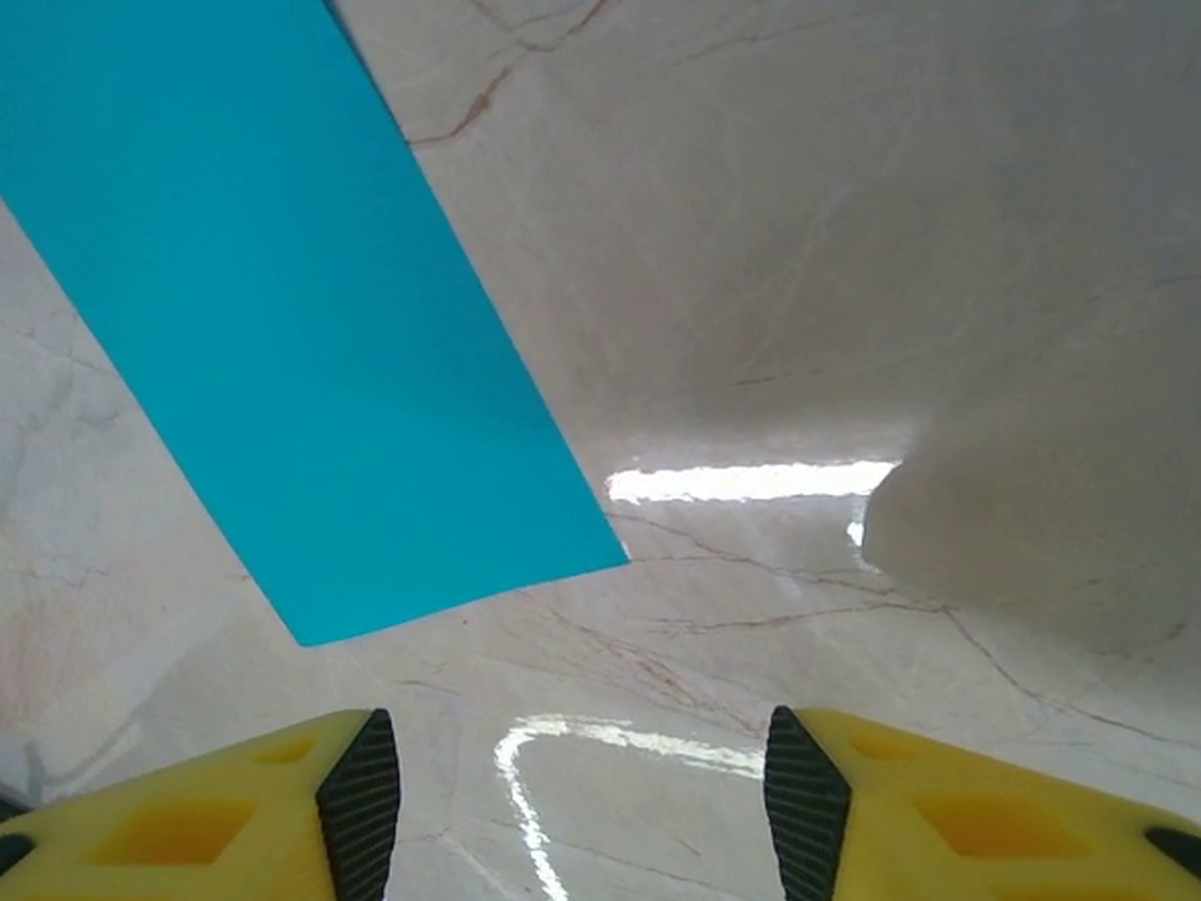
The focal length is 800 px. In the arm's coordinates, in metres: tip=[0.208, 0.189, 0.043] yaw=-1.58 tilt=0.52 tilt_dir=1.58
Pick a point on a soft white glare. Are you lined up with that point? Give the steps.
Soft white glare: at (772, 481)
Spot straight below the gripper: (696, 585)
Gap right in the image ≈ 0.010 m
Gap up in the image ≈ 0.020 m
Image right, in the arm's axes = (cos(yaw), sin(yaw)) = (cos(-1.58), sin(-1.58)) = (-0.009, -1.000)
Image up, in the arm's axes = (-sin(yaw), cos(yaw)) = (1.000, -0.009)
Move = gap right · image right + gap up · image up = 0.010 · (-0.009, -1.000) + 0.020 · (1.000, -0.009) = (0.020, -0.010) m
Target = tip + move = (0.208, 0.189) + (0.020, -0.010) = (0.228, 0.179) m
Distance to move = √(0.020² + (-0.010)²) = 0.022 m
Lined up (within 0.02 m)? 0.022 ≥ 0.02, so no
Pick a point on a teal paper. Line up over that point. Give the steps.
Teal paper: at (176, 122)
Spot straight below the gripper: (696, 585)
Gap right in the image ≈ -0.098 m
Gap up in the image ≈ 0.063 m
Image right, in the arm's axes = (cos(yaw), sin(yaw)) = (cos(-1.58), sin(-1.58)) = (-0.009, -1.000)
Image up, in the arm's axes = (-sin(yaw), cos(yaw)) = (1.000, -0.009)
Move = gap right · image right + gap up · image up = -0.098 · (-0.009, -1.000) + 0.063 · (1.000, -0.009) = (0.064, 0.097) m
Target = tip + move = (0.208, 0.189) + (0.064, 0.097) = (0.272, 0.286) m
Distance to move = √(0.064² + 0.097²) = 0.116 m
Already lined up (within 0.02 m)? 0.116 ≥ 0.02, so no
